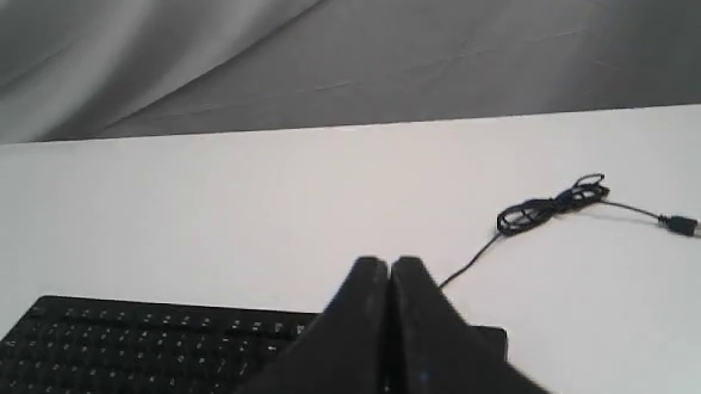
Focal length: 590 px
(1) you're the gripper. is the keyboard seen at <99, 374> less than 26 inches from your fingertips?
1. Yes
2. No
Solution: 1
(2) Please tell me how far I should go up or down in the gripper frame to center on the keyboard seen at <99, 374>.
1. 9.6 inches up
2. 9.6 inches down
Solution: 2
